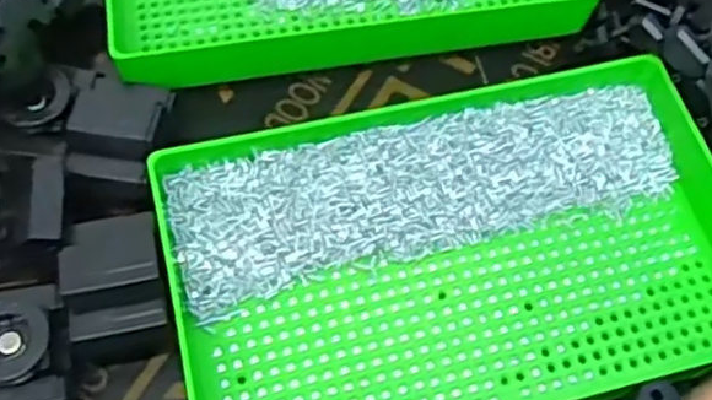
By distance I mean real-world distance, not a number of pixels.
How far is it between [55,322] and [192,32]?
0.167 metres

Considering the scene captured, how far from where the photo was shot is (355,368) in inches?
13.74

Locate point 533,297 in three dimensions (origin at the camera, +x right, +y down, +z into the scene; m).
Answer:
(0.078, 0.043, 0.364)

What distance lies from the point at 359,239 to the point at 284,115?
0.089 m

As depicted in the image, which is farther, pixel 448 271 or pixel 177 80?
pixel 177 80

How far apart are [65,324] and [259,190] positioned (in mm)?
96

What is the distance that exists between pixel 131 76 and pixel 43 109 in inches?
1.79

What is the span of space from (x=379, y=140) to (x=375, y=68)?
71mm

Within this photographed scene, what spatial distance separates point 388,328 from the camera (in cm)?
35.7

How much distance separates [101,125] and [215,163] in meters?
0.052

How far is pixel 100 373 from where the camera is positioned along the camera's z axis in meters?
0.358

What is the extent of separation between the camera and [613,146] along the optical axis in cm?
39.1

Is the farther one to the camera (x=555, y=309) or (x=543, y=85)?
(x=543, y=85)

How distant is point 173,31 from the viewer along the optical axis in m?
0.429

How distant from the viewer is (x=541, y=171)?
0.384 m

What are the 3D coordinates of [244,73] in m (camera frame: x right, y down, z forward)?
(-0.056, -0.064, 0.422)

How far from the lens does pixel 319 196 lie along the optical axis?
37.1cm

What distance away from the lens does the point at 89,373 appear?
0.360m

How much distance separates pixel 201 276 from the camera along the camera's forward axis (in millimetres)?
357

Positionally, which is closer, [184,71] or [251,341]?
[251,341]

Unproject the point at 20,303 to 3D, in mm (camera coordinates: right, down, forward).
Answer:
(-130, 40, 330)
